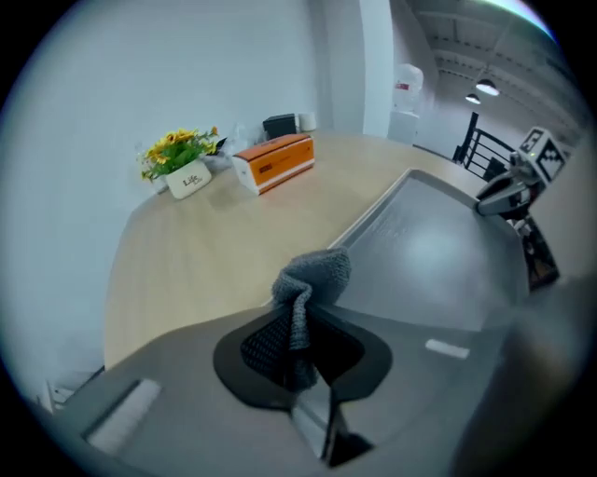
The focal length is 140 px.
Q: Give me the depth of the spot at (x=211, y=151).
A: 32.6 cm
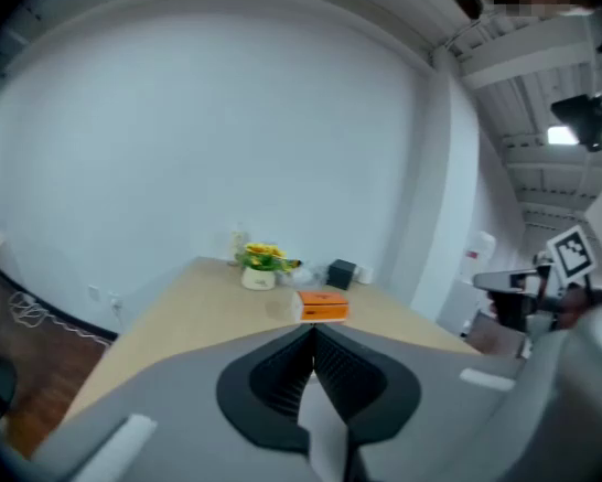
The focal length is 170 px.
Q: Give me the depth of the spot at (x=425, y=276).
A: 95.7 cm
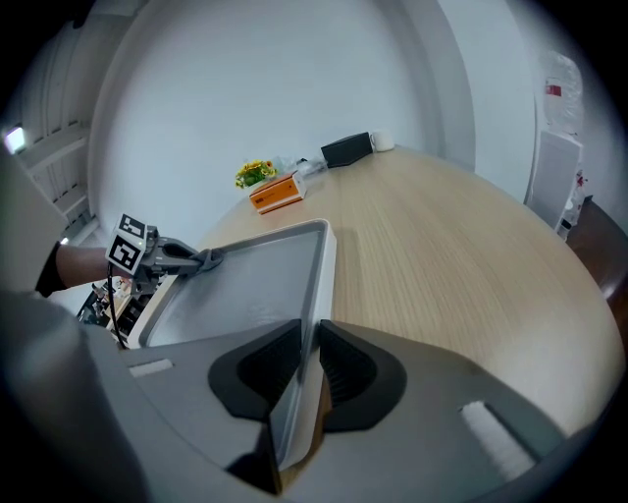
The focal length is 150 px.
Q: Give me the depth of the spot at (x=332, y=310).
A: 13.9 cm
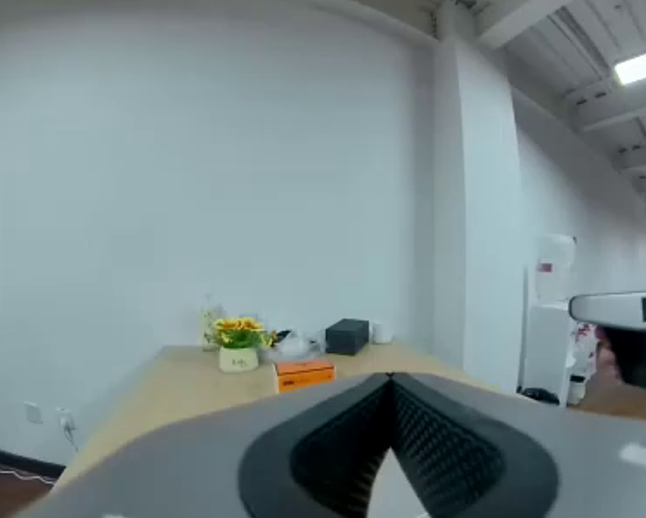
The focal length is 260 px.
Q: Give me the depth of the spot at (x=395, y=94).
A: 127.6 cm
